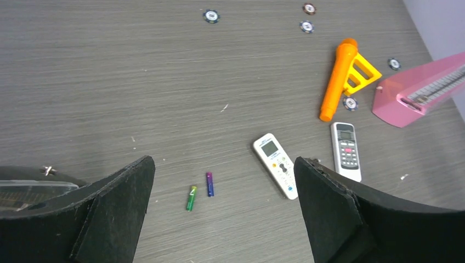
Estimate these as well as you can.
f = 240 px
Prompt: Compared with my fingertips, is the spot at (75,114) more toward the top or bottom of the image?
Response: The spot at (75,114) is closer to the top edge than the fingertips.

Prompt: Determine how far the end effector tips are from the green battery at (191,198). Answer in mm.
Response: About 291 mm from the green battery at (191,198).

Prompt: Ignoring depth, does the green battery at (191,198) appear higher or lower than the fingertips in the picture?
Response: In the picture, the green battery at (191,198) appears lower than the fingertips.

